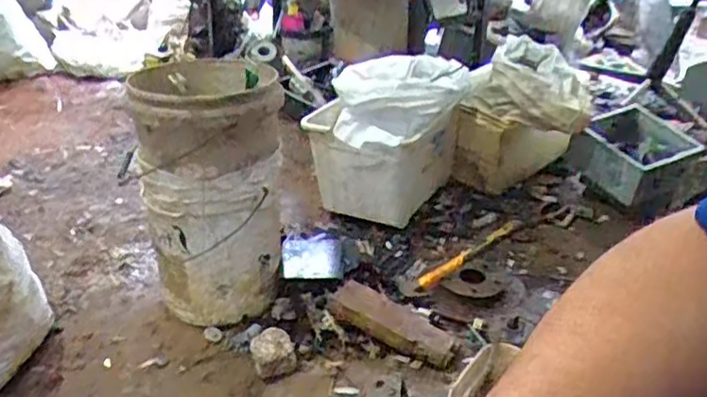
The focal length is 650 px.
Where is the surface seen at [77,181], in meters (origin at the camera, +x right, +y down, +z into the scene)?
(-0.787, -0.050, 1.865)

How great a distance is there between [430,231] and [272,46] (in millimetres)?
924

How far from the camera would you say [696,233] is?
0.352 metres

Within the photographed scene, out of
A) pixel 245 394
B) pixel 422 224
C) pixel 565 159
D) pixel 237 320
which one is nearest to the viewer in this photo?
pixel 245 394

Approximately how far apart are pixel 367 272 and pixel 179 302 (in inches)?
15.92

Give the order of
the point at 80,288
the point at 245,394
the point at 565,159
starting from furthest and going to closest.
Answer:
the point at 565,159 > the point at 80,288 > the point at 245,394

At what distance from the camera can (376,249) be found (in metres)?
1.547

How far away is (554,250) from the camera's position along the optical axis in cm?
168.1

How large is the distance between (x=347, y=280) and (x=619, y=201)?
0.855 metres

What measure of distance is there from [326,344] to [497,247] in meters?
0.496

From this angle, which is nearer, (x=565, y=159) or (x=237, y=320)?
(x=237, y=320)

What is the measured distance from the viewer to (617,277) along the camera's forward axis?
34.8cm

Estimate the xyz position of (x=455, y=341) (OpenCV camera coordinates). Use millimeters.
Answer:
(204, 288, 1312)

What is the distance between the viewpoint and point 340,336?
4.291ft

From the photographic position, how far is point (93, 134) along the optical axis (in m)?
2.161

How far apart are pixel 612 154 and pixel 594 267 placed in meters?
1.594

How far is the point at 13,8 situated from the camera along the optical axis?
8.108 ft

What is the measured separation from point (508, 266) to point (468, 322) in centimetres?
22.8

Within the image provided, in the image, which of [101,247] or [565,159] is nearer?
[101,247]

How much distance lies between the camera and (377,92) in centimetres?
151.9

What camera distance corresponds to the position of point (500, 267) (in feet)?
4.967

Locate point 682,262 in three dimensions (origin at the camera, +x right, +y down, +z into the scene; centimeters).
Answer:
(17.4, 3.4, 34.4)

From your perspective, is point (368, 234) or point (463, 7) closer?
point (368, 234)
